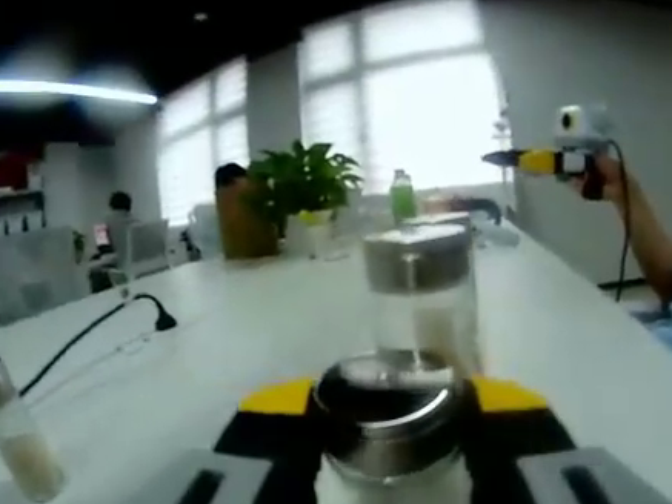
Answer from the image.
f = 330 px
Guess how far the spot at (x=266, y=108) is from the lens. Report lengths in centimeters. 292.4 cm or so.
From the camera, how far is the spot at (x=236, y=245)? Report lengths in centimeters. About 110.1 cm from the camera.
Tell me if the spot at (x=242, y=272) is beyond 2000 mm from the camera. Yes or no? No
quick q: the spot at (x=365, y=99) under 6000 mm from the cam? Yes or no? Yes
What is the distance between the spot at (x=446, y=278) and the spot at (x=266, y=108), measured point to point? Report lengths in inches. 126.7 in or so.
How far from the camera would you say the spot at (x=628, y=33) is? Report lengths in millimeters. The spot at (x=628, y=33) sits about 1347 mm away.
